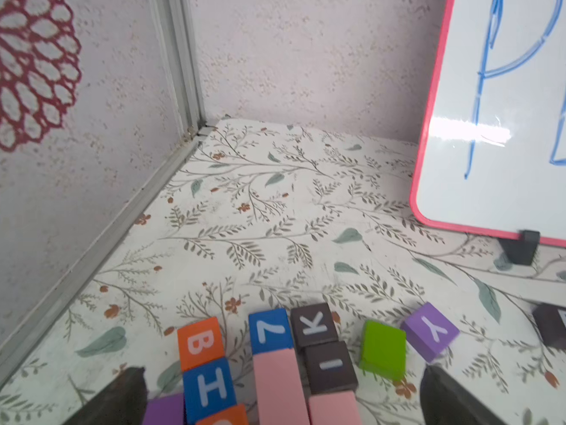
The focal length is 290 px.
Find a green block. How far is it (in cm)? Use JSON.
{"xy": [383, 339], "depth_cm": 20.7}
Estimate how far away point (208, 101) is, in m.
0.498
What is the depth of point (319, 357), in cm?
19.8
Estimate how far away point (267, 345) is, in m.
0.203
